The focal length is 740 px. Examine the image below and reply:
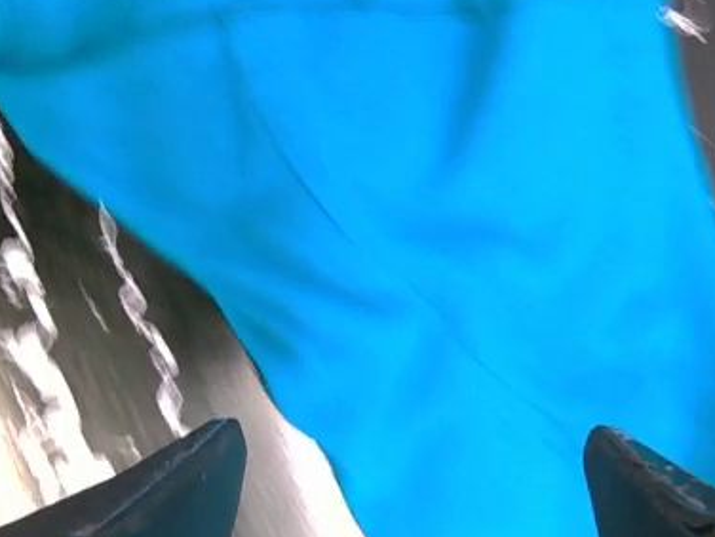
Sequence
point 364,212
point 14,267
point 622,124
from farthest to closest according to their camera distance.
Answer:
point 622,124
point 364,212
point 14,267

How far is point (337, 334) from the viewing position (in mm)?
284

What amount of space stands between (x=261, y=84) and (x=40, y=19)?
0.070 metres

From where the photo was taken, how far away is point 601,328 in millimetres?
314

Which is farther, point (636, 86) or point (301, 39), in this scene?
point (636, 86)

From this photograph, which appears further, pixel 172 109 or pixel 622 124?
pixel 622 124

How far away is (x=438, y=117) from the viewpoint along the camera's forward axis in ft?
0.935

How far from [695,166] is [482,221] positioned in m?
0.109

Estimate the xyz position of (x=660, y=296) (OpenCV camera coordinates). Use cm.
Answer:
(13.6, 1.2, 32.3)

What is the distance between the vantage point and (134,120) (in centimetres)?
26.2

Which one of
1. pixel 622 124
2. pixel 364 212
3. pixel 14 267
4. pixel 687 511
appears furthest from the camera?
pixel 622 124

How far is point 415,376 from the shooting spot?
0.292 meters

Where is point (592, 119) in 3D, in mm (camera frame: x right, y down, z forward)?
(97, -61, 304)

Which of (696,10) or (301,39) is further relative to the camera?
(696,10)

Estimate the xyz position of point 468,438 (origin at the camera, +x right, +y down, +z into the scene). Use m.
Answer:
(0.046, 0.071, 0.300)

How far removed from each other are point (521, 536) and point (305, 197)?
6.78 inches

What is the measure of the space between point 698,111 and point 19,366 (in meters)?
0.294

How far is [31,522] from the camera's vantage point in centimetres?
9.2

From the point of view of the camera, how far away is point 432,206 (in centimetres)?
28.8

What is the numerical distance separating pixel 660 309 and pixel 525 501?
0.105 meters

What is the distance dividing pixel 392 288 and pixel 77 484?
0.135 m

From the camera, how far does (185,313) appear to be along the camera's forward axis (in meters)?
0.273

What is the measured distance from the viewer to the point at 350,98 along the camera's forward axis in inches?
10.90
